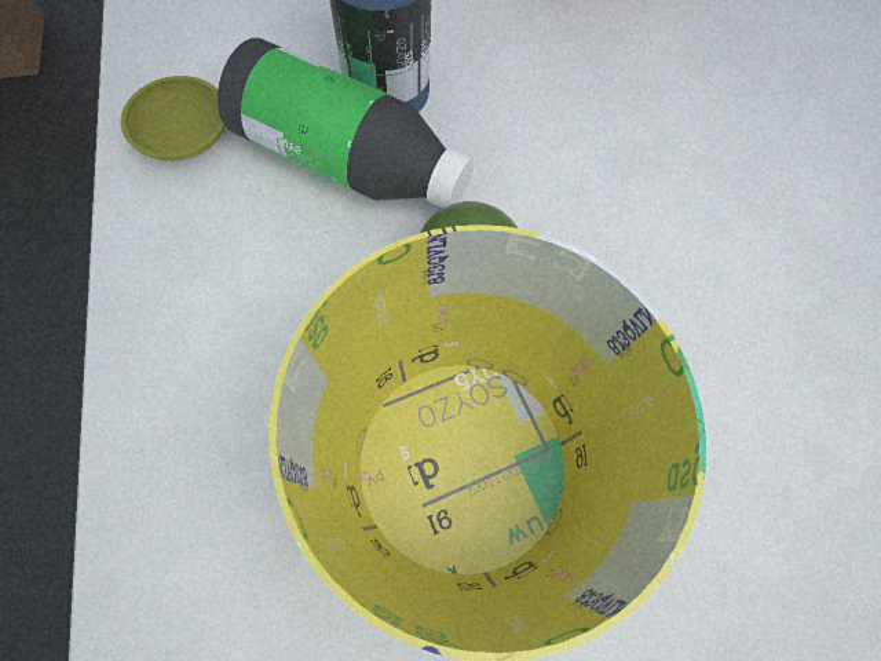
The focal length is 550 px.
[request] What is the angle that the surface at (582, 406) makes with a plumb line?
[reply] 10°
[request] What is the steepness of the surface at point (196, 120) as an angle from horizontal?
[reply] 0°
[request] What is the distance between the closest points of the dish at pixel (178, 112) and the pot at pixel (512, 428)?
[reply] 17.1 centimeters
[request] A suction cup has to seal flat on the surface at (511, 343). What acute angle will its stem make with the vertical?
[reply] 80°
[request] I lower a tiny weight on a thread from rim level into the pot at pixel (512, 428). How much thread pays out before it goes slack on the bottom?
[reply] 10.8 centimeters
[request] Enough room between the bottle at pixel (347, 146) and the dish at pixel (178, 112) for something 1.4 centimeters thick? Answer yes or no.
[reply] no
